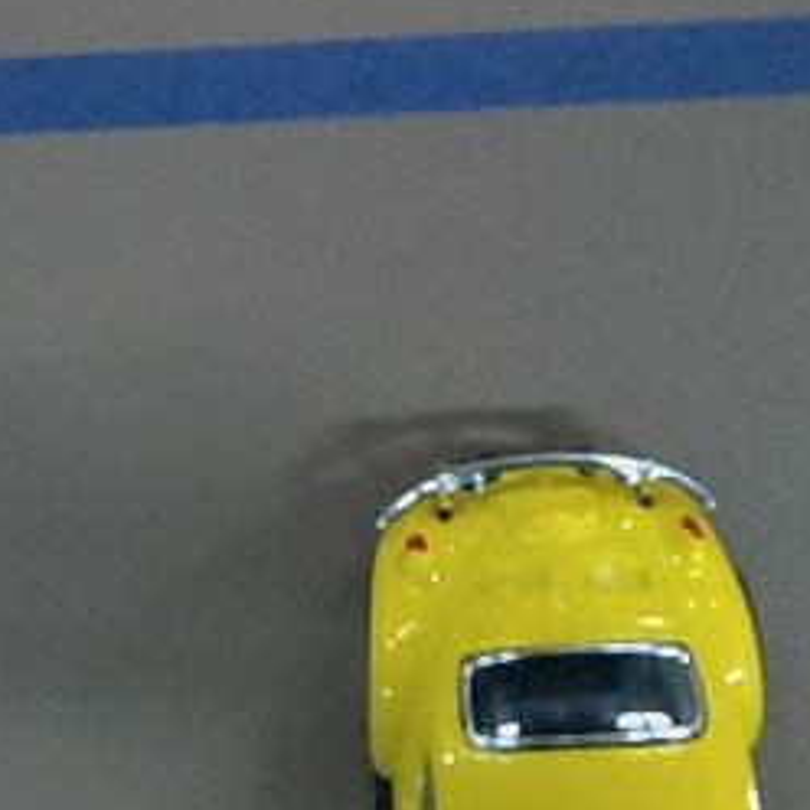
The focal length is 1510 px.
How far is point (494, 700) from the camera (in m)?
0.16
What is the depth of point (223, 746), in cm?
19.7
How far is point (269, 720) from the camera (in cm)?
19.7
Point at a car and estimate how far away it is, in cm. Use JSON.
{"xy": [563, 625], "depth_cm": 16.8}
